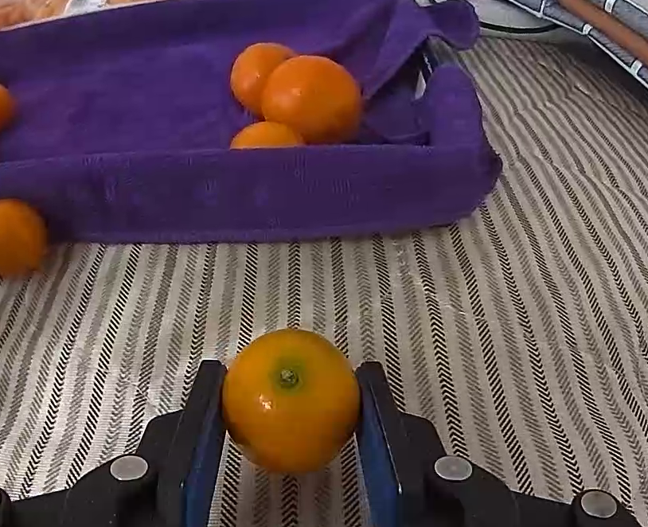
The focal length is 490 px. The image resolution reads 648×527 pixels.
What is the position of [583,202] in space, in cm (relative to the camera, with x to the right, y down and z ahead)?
(11.8, -2.7, 20.0)

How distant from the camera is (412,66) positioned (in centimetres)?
24.4

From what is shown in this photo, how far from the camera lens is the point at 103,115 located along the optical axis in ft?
0.828

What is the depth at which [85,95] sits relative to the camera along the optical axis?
0.894 ft

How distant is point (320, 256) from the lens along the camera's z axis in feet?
0.600

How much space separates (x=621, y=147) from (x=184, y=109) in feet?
0.799

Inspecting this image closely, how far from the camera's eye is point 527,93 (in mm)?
271

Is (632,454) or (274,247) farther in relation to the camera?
(274,247)

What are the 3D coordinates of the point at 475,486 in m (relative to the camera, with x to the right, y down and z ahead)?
(0.026, 0.038, 0.075)

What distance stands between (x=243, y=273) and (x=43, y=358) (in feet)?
0.263

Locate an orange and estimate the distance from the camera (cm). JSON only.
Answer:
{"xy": [291, 410], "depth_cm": 9.7}

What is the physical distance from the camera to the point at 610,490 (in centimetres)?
11.5

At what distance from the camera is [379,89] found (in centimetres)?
23.8

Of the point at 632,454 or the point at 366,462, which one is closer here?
the point at 366,462

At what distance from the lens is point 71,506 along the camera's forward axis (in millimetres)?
64

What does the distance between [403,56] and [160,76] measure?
15.1cm

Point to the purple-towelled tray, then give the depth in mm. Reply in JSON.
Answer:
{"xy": [201, 194], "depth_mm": 172}

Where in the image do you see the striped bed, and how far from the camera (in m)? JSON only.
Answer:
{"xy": [599, 345], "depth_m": 0.152}

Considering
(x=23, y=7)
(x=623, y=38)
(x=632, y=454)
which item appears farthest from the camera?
(x=23, y=7)

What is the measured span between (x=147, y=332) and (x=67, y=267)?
0.054 m
